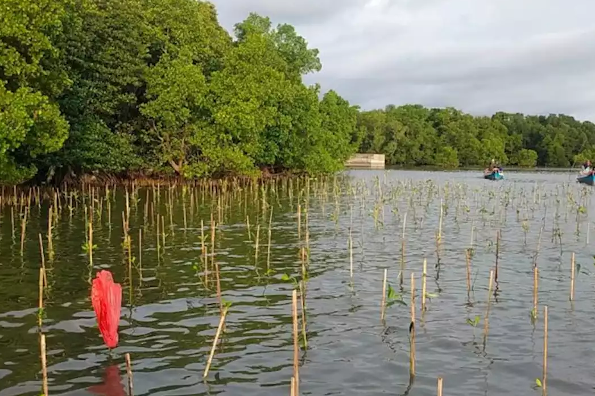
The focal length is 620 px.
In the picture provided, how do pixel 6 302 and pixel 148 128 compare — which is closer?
pixel 6 302

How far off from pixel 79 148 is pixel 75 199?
454 centimetres

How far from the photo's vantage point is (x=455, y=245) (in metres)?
18.5

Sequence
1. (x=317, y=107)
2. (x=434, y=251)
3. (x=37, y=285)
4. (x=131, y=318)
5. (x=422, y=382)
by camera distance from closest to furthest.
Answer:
(x=422, y=382)
(x=131, y=318)
(x=37, y=285)
(x=434, y=251)
(x=317, y=107)

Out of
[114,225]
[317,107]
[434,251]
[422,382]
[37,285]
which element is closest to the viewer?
[422,382]

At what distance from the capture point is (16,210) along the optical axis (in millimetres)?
24720

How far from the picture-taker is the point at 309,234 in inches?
812

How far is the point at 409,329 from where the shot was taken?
9.72m

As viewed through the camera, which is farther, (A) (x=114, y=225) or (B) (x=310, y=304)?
(A) (x=114, y=225)

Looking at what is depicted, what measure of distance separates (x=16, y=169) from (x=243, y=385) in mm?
22423

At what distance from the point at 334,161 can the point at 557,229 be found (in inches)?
1435

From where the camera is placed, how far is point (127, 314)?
33.8ft

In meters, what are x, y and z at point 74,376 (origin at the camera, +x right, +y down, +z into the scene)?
(-2.73, 2.19, 7.50)

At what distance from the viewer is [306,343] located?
8810 mm

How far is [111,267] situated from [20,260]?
2499mm

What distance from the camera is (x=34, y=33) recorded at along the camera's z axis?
76.8ft

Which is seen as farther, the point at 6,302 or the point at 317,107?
the point at 317,107

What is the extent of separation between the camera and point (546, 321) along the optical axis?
6989 millimetres

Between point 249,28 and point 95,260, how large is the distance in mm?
33228

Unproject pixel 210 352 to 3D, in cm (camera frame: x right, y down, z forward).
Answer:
(-108, 192, 766)

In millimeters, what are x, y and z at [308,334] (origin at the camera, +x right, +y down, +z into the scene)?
(171, 2099, 9474)

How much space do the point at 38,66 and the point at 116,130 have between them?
13836mm

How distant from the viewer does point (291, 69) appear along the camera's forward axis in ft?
201
